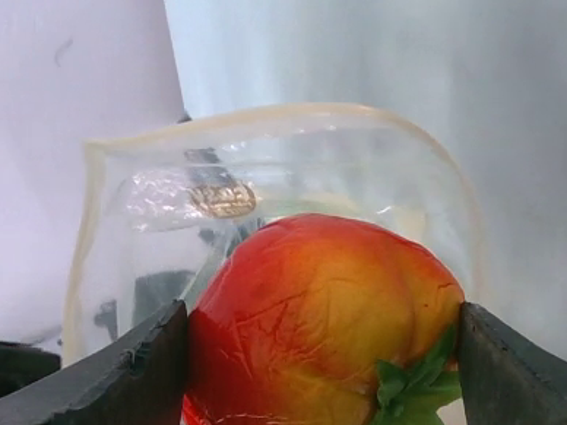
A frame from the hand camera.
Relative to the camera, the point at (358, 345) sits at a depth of 4.9 inches.
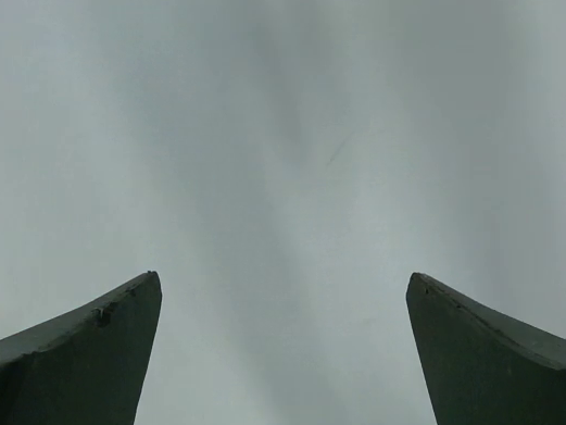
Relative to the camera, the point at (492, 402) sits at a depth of 3.4 inches.
